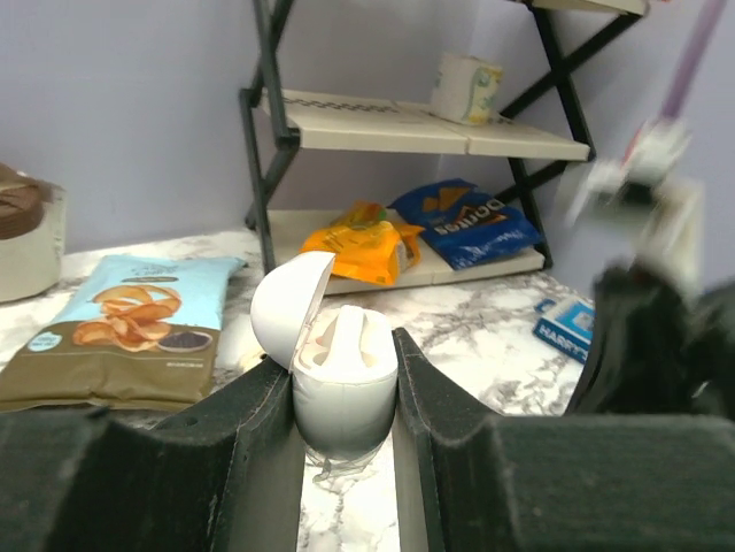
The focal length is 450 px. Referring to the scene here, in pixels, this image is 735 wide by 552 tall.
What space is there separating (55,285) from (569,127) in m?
0.81

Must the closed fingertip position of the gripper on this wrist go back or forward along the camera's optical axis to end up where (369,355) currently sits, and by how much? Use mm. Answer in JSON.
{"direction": "back", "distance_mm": 44}

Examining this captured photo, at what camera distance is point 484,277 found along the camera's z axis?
0.77 meters

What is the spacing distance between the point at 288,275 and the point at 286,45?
0.68 metres

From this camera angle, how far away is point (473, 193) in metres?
0.85

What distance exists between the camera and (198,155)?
686 mm

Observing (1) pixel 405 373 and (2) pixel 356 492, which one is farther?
(2) pixel 356 492

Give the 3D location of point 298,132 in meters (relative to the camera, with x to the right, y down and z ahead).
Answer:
(-0.083, -0.170, 0.513)

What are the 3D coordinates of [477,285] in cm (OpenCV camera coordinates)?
(17.6, 0.7, 74.3)

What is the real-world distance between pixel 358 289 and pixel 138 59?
0.42 m

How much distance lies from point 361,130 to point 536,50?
18.27 inches

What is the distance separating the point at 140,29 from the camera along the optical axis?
0.56 m

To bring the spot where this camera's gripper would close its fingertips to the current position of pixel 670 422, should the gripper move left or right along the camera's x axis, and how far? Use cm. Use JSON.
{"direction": "right", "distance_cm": 2.9}

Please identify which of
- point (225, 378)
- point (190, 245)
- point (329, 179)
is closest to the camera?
point (225, 378)

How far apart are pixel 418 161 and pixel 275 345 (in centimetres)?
88.4

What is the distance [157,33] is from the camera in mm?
578

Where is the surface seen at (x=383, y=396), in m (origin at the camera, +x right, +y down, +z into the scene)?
(0.003, 0.024, 0.096)

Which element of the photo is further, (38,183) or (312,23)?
(312,23)

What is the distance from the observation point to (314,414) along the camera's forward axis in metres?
0.10

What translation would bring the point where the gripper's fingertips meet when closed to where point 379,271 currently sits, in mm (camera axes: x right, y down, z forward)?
(18, -31, 437)

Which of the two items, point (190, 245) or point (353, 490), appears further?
point (190, 245)

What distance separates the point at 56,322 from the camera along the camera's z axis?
0.45 m

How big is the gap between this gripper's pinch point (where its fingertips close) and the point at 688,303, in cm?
16.1

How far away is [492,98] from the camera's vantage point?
72.2 centimetres

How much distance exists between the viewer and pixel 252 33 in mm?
645

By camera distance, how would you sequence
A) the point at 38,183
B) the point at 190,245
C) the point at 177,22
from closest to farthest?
1. the point at 38,183
2. the point at 177,22
3. the point at 190,245

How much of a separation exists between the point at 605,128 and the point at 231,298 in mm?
658
